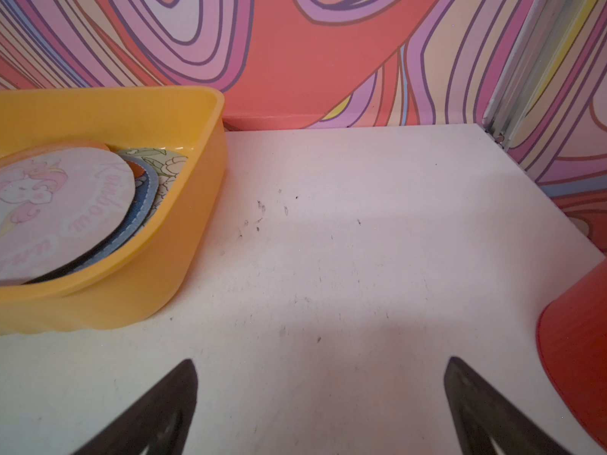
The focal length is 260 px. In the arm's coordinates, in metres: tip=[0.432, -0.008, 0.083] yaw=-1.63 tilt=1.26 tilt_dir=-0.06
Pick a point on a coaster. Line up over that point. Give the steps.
Coaster: pixel (50, 204)
Spot straight below the gripper: (325, 418)
Error right in the image ≈ -0.238 m
Error up in the image ≈ 0.134 m
Image right, in the arm's axes = (cos(yaw), sin(yaw)) = (cos(-1.63), sin(-1.63)) = (-0.059, -0.998)
Image up, in the arm's axes = (-sin(yaw), cos(yaw)) = (0.998, -0.059)
Move = error right × image right + error up × image up = -0.238 × (-0.059, -0.998) + 0.134 × (0.998, -0.059) = (0.148, 0.230) m
Goal = tip + move = (0.432, -0.008) + (0.148, 0.230) = (0.580, 0.222) m
Distance to move = √(0.148² + 0.230²) = 0.274 m
Lined up before moving (within 0.02 m)? 0.274 ≥ 0.02, so no
